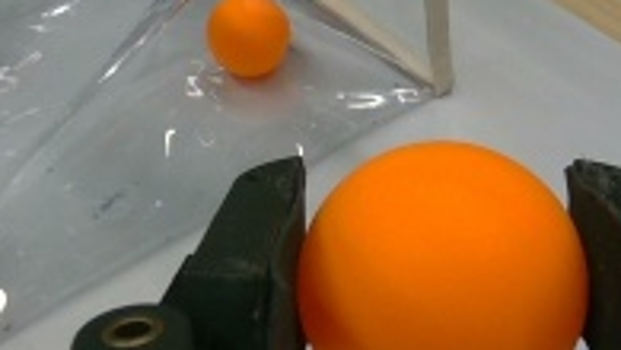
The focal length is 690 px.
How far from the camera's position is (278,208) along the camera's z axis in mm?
89

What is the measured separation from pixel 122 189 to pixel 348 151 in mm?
98

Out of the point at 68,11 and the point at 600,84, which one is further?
the point at 68,11

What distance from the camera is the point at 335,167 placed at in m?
0.30

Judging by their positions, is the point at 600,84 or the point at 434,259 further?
the point at 600,84

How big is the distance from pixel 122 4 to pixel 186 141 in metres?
0.12

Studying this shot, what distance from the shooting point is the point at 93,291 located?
0.876ft

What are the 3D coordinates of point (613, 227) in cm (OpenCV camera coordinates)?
(3.7, 0.6, 8.1)

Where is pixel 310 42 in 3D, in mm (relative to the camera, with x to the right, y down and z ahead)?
(1, -70, 367)

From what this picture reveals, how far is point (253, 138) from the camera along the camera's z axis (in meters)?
0.32

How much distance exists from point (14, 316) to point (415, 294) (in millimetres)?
220

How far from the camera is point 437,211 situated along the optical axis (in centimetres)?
8.2

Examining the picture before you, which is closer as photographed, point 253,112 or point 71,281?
point 71,281

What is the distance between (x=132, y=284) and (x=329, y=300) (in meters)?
0.20

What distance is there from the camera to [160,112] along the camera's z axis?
0.34 m

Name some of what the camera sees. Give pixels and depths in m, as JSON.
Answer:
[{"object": "ball", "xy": [441, 281], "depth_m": 0.079}, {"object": "bag", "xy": [109, 109], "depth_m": 0.338}]

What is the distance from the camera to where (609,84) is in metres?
0.33

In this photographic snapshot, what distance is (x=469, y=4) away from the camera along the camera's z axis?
38.3 centimetres
